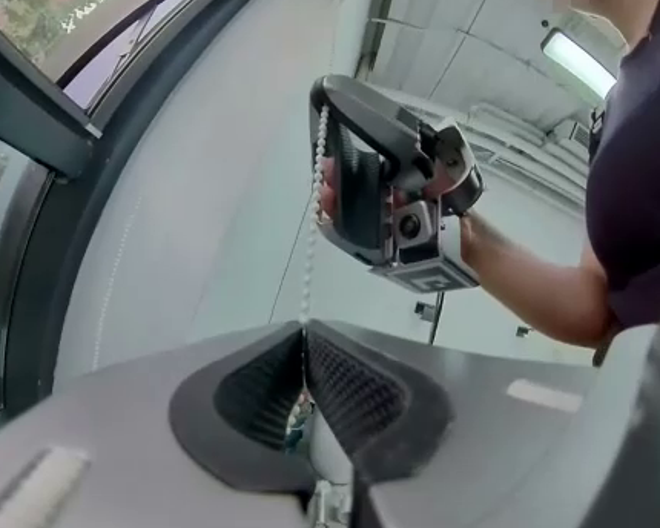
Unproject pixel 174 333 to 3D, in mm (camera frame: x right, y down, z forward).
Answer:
(-202, 102, 273)

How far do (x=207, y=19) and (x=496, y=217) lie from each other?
2663mm

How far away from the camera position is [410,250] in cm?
16.7

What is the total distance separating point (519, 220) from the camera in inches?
83.35

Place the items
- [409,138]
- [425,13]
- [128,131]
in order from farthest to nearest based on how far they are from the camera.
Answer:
[425,13] → [128,131] → [409,138]

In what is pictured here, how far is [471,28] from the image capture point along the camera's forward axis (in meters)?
0.98

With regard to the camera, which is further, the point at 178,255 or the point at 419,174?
the point at 178,255

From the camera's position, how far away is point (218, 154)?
0.29m

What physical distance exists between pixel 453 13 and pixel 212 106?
1.88 metres

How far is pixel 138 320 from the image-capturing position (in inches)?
10.62

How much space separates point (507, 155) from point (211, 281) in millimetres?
2537

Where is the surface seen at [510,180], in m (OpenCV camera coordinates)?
(1.968, -0.786, 2.082)

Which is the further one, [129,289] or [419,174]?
[129,289]

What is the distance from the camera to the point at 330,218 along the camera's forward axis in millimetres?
168

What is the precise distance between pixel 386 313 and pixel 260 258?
61.87 inches

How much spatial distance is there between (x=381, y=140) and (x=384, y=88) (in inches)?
76.24

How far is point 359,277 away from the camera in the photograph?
1894 mm

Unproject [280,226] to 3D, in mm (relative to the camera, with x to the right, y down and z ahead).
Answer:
(-136, -100, 615)

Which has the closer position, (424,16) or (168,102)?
(168,102)

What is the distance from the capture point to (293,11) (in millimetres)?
315

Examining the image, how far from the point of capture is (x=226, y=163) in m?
0.29

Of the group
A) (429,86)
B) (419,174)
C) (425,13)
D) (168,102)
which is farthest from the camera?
(429,86)

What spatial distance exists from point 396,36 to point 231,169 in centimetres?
174.2
